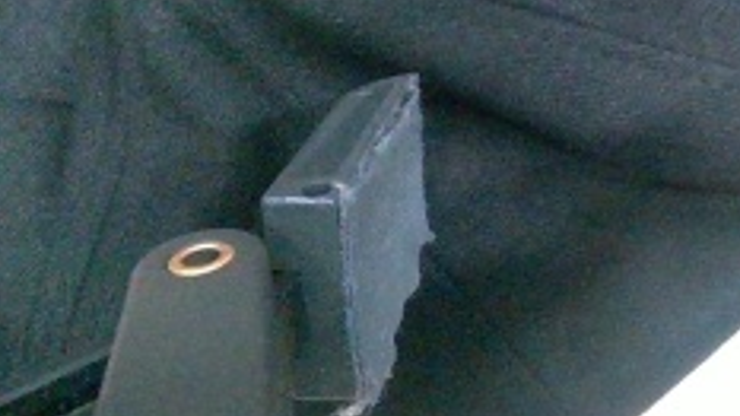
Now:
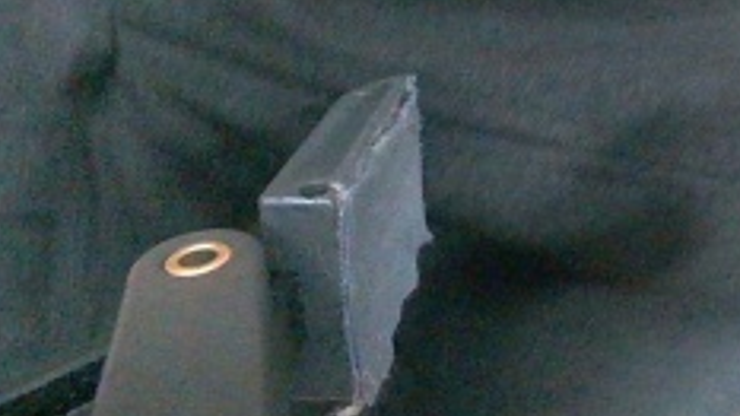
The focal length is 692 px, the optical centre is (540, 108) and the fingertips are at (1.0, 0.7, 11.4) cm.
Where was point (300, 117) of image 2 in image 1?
out of view
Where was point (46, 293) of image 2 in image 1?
[63, 168]
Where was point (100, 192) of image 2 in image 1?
[120, 70]
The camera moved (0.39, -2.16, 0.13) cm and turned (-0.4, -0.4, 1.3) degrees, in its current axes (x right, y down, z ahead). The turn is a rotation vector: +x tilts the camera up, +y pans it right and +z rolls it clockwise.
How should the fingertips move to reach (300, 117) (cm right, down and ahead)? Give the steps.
Same point in image 1: out of view, so can't triangulate
Depth by eye: about 10.1 cm
Right of the camera = (x - centre x) * depth / focal length = (300 - 540) * 10.1 / 692 = -3.5 cm
Down from the camera = (y - centre y) * depth / focal length = (117 - 108) * 10.1 / 692 = 0.1 cm
From the fingertips = (right, down, depth) - fingertips = (-3.5, 0.1, 10.1) - (1.0, 0.7, 11.4) = (-4.5, -0.6, -1.3) cm
Is that point where the fingertips would close? maybe
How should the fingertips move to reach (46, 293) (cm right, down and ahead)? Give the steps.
Same point in image 1: (63, 168)
Lens distortion: small
Without the rotation = (63, 168) rotated by (0.4, 0.4, -1.3) degrees = (72, 174)
Disparity in y = 174 - 293 = -119 px
Pixels from centre = 174 - 108 = 66 px
Depth = (focal length * move down - pixels from centre * move ahead) / disparity = (692 * (-2.16) - 66 * 0.13) / (-119) = (-1494.72 - 8.58) / (-119) = -1503.3 / (-119) = 12.6 cm
Right of the camera = (x - centre x) * depth / focal length = (46 - 540) * 12.6 / 692 = -9.0 cm
Down from the camera = (y - centre y) * depth / focal length = (293 - 108) * 12.6 / 692 = 3.4 cm
From the fingertips = (right, down, depth) - fingertips = (-9.0, 3.4, 12.6) - (1.0, 0.7, 11.4) = (-10.0, 2.7, 1.2) cm
Is that point where the fingertips would close? no
